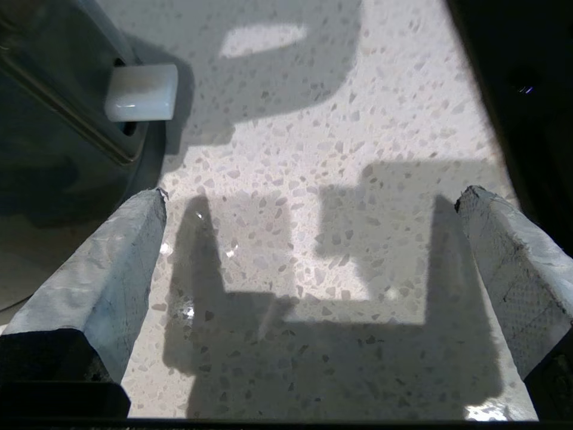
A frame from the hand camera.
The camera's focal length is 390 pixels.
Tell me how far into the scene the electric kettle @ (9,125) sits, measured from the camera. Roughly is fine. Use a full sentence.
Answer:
The camera is separated from the electric kettle @ (9,125) by 9 cm.
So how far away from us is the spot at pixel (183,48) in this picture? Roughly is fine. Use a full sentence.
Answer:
The range from the camera to the spot at pixel (183,48) is 17 cm.
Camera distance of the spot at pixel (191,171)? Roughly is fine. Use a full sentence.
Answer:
From where the picture was taken, the spot at pixel (191,171) is about 16 cm away.
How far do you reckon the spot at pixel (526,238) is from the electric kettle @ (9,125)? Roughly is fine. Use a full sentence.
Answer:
The vector from the spot at pixel (526,238) to the electric kettle @ (9,125) has a length of 13 cm.
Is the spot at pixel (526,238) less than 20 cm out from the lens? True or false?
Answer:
true
